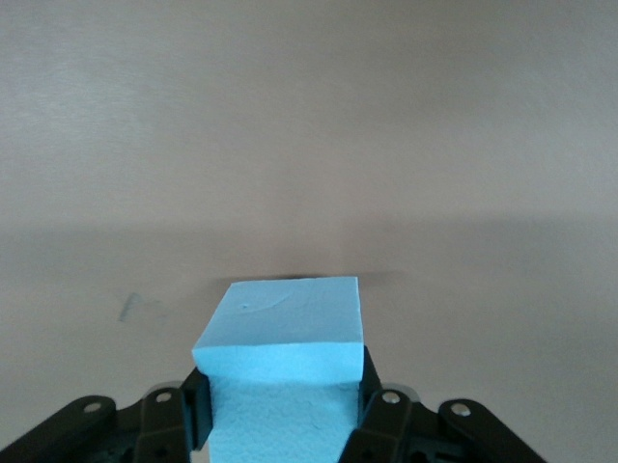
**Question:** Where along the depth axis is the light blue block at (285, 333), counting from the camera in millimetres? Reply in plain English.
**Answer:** Depth: 129 millimeters.

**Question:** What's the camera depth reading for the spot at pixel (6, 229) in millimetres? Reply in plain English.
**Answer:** Looks like 203 millimeters.

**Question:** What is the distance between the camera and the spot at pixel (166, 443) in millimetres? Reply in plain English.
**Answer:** Around 85 millimeters.

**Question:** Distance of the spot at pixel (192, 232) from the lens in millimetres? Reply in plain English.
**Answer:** Close to 207 millimeters.

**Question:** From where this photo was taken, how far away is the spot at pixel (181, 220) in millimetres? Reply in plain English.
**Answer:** Around 205 millimeters.

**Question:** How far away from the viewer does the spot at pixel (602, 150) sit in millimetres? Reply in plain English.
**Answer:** The spot at pixel (602, 150) sits about 206 millimeters away.

